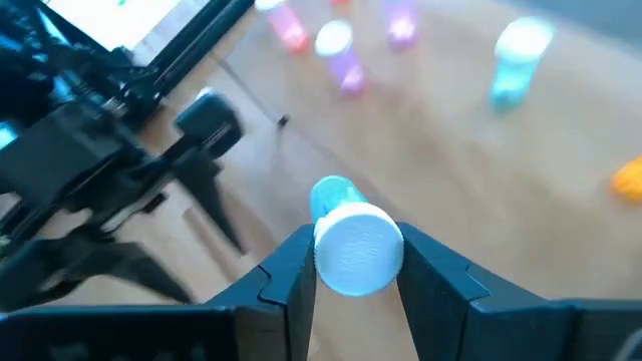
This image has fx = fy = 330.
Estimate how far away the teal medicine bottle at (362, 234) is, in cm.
9.2
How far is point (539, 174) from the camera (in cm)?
22.3
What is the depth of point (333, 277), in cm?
9.2
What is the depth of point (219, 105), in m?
0.24
